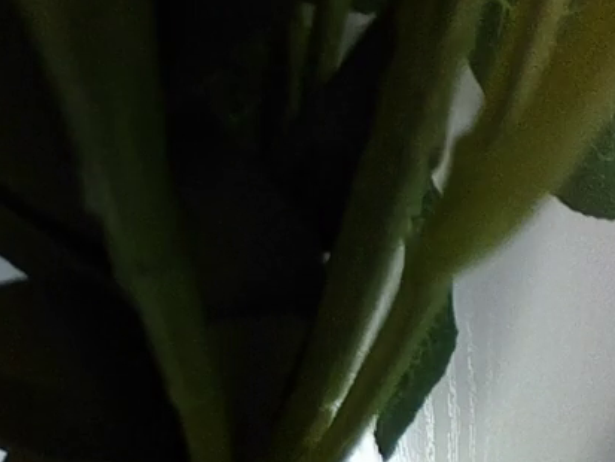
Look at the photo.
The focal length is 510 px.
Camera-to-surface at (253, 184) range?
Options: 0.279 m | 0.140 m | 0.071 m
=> 0.071 m
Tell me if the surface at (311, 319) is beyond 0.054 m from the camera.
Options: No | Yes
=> Yes
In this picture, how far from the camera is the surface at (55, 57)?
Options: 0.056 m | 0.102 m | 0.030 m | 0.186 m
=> 0.056 m
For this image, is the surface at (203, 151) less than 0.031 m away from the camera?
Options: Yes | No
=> No
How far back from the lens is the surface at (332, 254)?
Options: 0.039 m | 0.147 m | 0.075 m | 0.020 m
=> 0.075 m
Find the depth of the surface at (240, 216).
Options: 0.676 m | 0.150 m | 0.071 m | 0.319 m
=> 0.071 m
